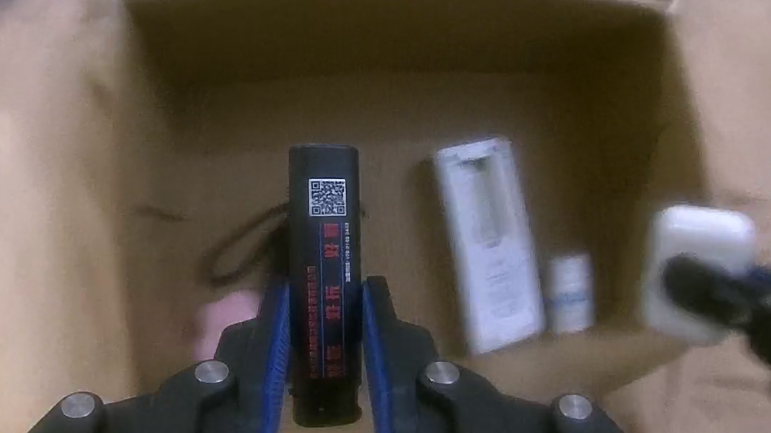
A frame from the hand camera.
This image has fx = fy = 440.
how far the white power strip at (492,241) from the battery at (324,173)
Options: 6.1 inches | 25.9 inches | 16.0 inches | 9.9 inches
6.1 inches
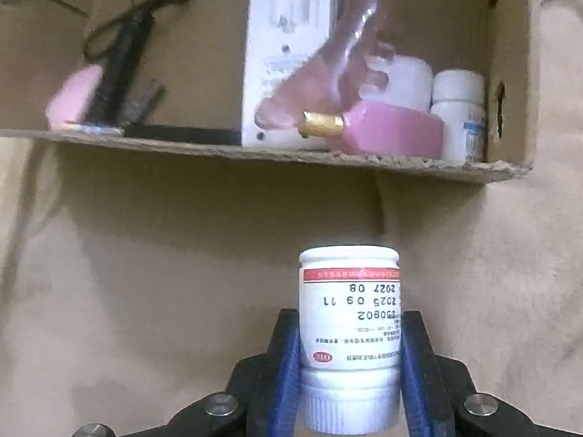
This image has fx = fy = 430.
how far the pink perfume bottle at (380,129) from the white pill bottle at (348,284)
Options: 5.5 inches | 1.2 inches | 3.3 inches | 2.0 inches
3.3 inches
